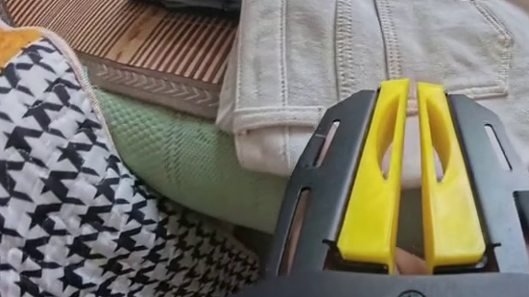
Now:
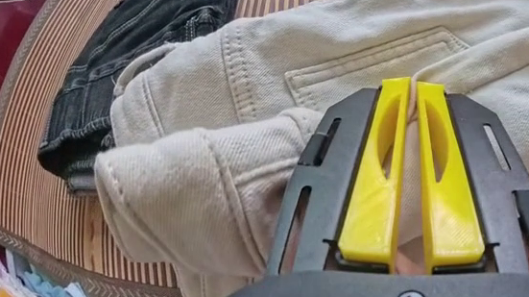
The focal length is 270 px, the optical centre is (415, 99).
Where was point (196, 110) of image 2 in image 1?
out of view
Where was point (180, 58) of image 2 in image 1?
out of view
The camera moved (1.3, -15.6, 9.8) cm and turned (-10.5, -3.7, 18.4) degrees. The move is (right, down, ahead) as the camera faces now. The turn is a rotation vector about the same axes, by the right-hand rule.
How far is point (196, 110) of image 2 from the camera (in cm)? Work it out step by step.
In image 1: out of view, so can't triangulate
Depth ≈ 14.6 cm
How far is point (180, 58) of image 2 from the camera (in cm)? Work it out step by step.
In image 1: out of view, so can't triangulate
Depth ≈ 14.8 cm
